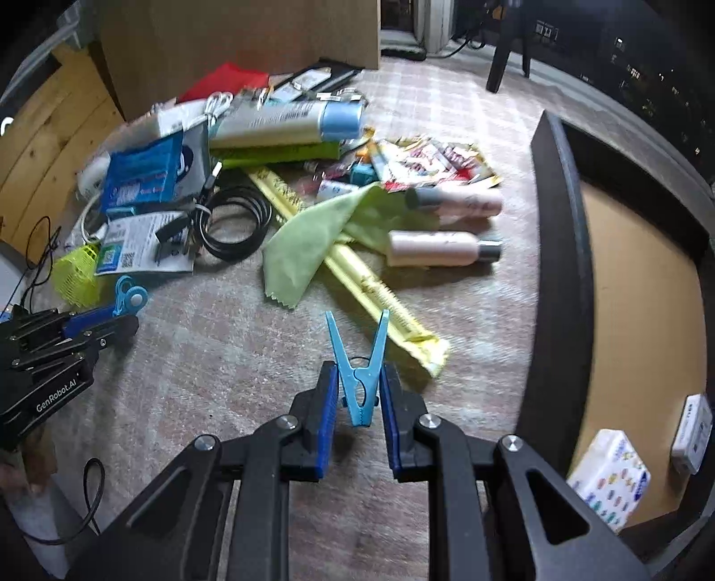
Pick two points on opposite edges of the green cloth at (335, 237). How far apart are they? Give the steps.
Physical span ~ 9.3 cm
Opposite edges: (264, 278), (404, 200)
Span in the image = sqrt((404 - 264)**2 + (278 - 200)**2) = 160 px
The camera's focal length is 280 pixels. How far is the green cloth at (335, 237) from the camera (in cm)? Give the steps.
Depth = focal length * physical span / span in the image = 280 * 9.3 / 160 = 16.3 cm
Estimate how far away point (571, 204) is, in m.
0.121
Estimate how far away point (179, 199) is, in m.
0.172
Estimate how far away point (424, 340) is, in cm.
13.5
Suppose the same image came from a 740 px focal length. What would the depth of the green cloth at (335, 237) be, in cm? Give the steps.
Depth = focal length * physical span / span in the image = 740 * 9.3 / 160 = 43.0 cm
